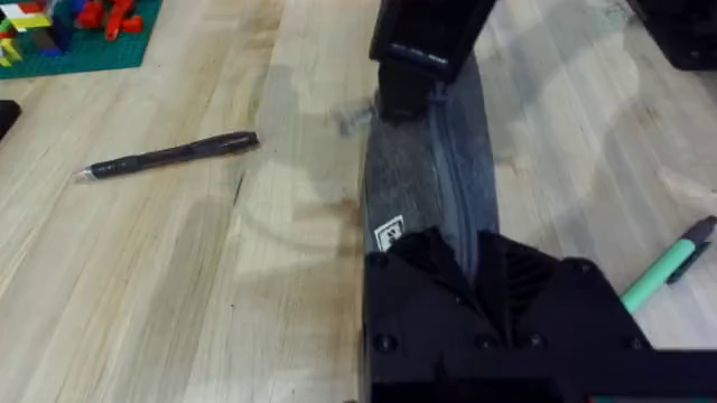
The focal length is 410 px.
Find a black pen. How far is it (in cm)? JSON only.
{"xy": [169, 155], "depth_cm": 32.3}
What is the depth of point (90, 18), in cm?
42.0
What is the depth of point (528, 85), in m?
0.370
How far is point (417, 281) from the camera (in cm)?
13.7
